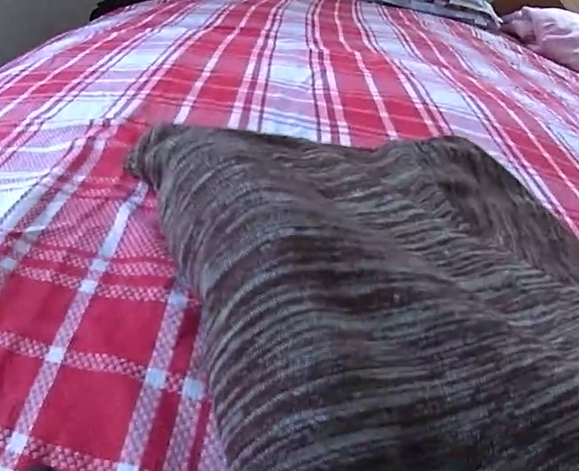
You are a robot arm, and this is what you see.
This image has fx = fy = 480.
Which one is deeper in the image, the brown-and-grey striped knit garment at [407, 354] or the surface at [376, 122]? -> The surface at [376, 122].
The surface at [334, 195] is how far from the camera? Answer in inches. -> Roughly 8 in.
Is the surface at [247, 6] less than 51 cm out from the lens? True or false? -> False.
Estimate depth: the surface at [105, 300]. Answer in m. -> Roughly 0.18 m.
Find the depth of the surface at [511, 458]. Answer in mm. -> Roughly 111 mm.
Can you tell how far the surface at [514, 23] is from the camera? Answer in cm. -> Roughly 136 cm.
